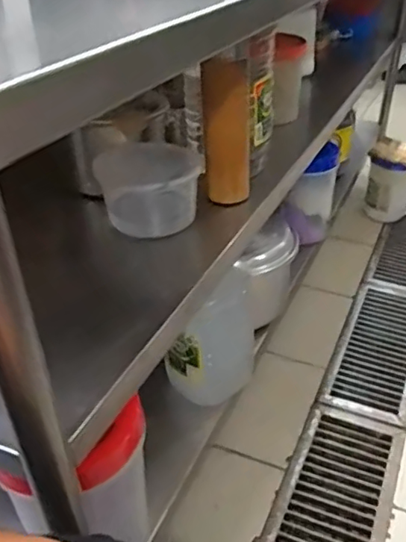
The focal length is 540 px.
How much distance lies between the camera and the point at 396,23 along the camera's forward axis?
6.084ft

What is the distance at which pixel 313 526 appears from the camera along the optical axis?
961mm

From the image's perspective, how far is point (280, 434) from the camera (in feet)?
3.645

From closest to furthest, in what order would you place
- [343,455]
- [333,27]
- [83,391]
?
1. [83,391]
2. [343,455]
3. [333,27]

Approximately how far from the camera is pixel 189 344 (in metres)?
0.857

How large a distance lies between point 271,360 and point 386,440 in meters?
0.314

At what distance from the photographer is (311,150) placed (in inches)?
41.29

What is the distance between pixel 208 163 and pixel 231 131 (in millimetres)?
61

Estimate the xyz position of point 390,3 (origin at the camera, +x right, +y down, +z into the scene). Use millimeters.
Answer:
(646, -914, 1798)

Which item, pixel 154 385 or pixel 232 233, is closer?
pixel 232 233

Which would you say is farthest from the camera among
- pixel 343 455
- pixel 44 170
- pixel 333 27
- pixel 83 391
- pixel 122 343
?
pixel 333 27

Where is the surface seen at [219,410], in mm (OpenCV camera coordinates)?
(32, 239, 918)

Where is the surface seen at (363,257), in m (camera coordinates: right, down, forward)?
(0.515, -0.042, 1.663)

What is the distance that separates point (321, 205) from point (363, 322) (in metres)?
0.356

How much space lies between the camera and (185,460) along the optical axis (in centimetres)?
83.1

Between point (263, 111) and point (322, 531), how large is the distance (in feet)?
2.469

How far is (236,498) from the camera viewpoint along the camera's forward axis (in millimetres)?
996

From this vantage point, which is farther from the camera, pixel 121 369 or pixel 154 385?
pixel 154 385

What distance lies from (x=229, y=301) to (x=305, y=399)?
1.583 ft

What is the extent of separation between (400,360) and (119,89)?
1.135 meters

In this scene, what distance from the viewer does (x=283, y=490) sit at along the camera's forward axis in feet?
3.353

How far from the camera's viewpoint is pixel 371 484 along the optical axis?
102.0 centimetres

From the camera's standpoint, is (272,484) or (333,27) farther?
(333,27)
